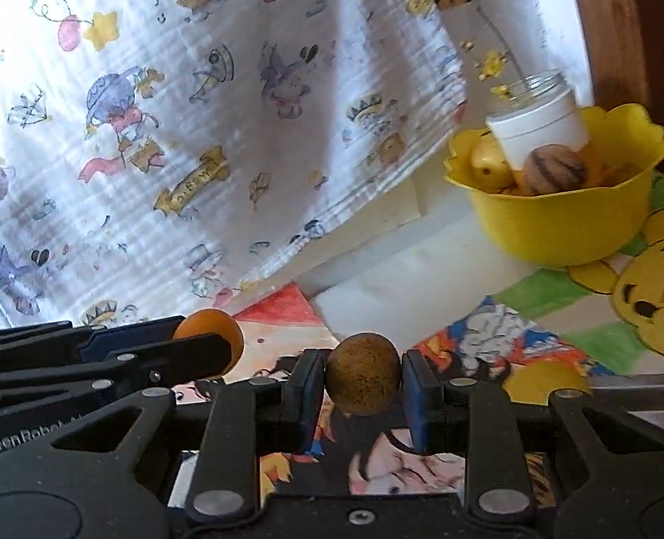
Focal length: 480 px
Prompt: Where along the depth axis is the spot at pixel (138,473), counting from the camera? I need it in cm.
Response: Approximately 6.6 cm

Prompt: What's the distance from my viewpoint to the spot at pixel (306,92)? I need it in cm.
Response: Approximately 42.1 cm

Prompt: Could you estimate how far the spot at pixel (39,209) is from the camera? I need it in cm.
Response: Approximately 34.2 cm

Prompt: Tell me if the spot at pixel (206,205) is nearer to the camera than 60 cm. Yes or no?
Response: Yes

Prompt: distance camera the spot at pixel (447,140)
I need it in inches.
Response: Approximately 19.1 in

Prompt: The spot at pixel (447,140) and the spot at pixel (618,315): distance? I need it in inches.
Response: Approximately 9.9 in

